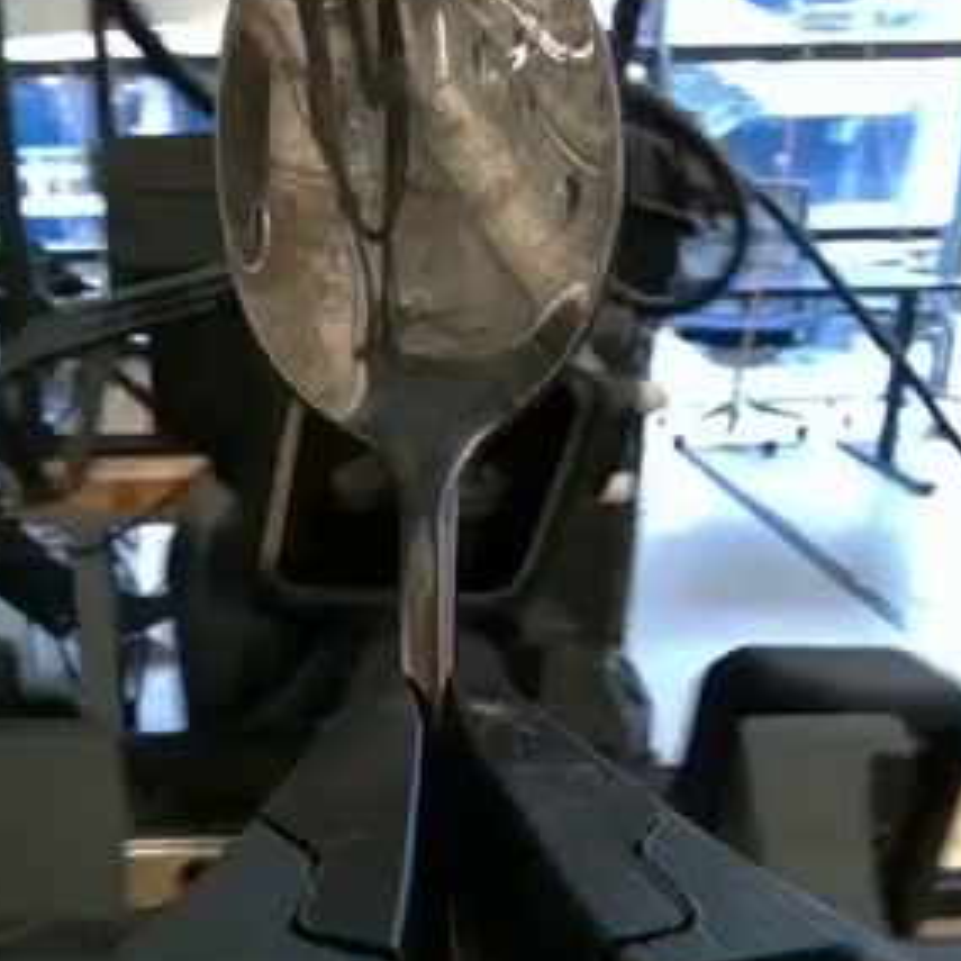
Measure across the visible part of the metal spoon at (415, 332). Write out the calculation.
Actual span: about 3.1 cm
Opposite edges: (257, 332), (581, 332)
Span in the image = 581 - 257 = 324 px
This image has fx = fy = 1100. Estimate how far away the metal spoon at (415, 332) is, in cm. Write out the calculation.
Depth = focal length * actual span / span in the image = 1100 * 3.1 / 324 = 10.5 cm
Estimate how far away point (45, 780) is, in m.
0.142
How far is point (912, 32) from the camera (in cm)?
400.5
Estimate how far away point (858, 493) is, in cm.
428.6
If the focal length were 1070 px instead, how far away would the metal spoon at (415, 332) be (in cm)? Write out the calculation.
Depth = focal length * actual span / span in the image = 1070 * 3.1 / 324 = 10.2 cm
